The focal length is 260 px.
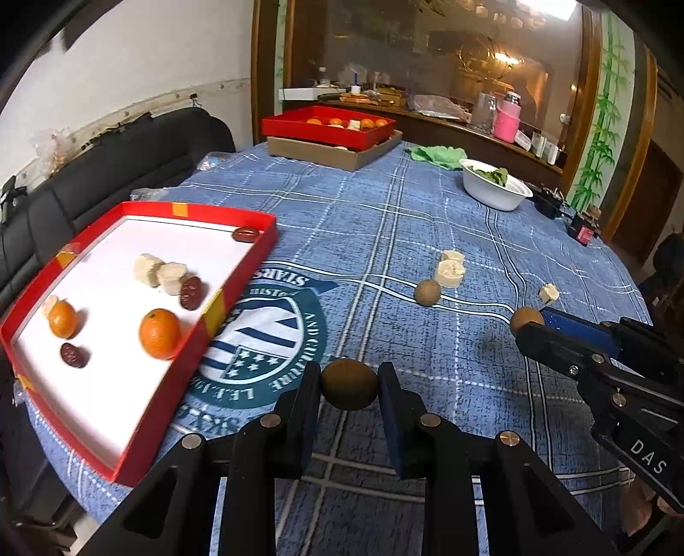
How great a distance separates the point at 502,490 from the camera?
0.155ft

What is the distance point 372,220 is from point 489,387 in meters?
0.226

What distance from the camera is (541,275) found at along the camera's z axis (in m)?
0.265

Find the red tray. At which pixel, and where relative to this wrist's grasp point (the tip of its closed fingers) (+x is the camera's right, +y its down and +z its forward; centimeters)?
(180, 355), offset (-9.6, -0.4, 0.1)

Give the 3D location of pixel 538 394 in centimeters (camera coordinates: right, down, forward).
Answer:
(15.4, 7.2, 15.8)

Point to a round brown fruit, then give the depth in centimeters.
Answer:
[349,384], 10.4 centimeters

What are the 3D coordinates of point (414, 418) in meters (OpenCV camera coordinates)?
(0.024, 0.039, 0.080)

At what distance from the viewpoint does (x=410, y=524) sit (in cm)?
10.2

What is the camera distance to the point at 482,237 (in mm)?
308

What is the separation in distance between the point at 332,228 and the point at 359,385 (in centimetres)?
21.8

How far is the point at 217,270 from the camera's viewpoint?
217 millimetres

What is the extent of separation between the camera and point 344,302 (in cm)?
21.0

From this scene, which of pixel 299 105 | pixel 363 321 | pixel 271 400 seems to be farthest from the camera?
pixel 299 105

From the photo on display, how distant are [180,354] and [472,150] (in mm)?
930

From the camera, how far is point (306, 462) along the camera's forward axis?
7.0 cm

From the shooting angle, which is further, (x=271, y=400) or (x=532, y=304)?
(x=532, y=304)

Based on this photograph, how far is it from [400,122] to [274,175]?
62.4 centimetres

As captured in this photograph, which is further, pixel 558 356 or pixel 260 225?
pixel 260 225

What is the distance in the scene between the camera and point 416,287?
0.217 metres
